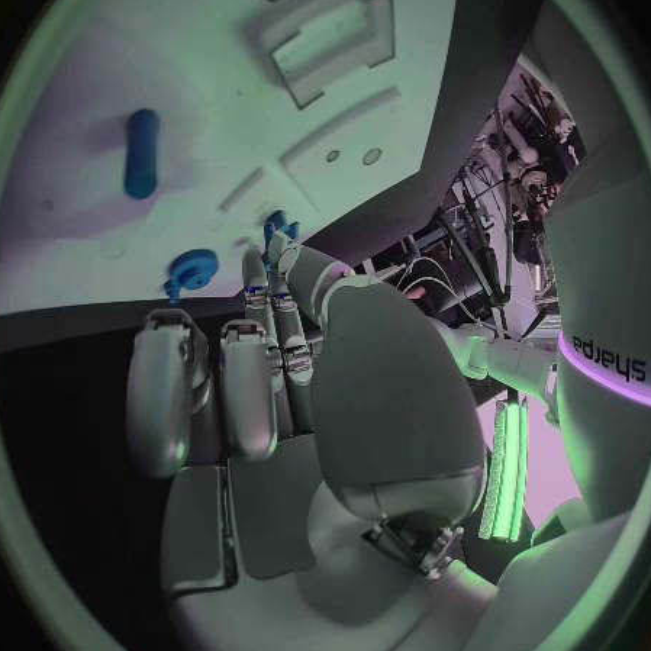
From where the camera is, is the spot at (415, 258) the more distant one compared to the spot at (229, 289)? yes
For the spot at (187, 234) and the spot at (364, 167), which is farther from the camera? Out of the spot at (187, 234) and the spot at (364, 167), the one further from the camera is the spot at (364, 167).
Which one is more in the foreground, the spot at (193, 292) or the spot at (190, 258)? From the camera's viewpoint, the closer of the spot at (193, 292) and the spot at (190, 258) is the spot at (190, 258).
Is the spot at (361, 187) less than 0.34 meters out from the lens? yes
